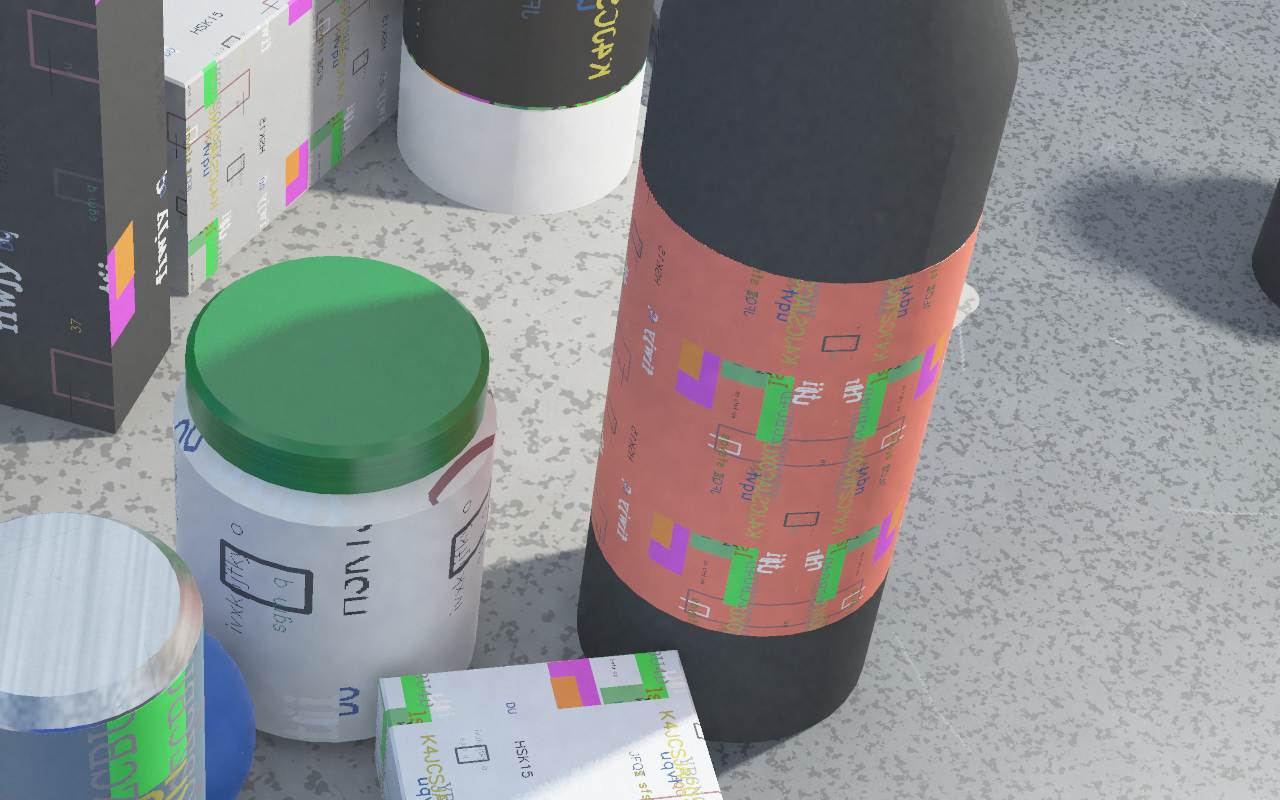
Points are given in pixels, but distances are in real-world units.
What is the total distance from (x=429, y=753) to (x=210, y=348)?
104mm

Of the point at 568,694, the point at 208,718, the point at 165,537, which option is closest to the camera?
the point at 208,718

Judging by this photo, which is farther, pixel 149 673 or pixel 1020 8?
pixel 1020 8

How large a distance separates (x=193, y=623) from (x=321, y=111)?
1.051ft

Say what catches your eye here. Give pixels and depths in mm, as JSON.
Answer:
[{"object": "jar", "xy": [334, 484], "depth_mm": 533}]

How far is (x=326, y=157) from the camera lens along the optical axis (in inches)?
29.69

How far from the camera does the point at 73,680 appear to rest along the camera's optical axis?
1.406 feet

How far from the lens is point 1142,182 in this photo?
0.805 metres

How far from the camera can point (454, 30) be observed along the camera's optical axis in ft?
2.352

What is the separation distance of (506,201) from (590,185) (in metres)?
0.027

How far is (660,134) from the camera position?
513mm

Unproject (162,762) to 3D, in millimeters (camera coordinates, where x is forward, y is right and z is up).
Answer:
(448, -88, -66)

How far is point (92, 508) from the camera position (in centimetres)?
64.3

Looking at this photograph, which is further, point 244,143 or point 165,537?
point 244,143

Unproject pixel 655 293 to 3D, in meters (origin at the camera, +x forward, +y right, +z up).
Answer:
(0.534, 0.003, 0.023)

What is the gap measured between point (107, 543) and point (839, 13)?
0.173 m

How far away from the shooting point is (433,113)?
0.742 metres

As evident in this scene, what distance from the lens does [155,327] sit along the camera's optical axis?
0.675m
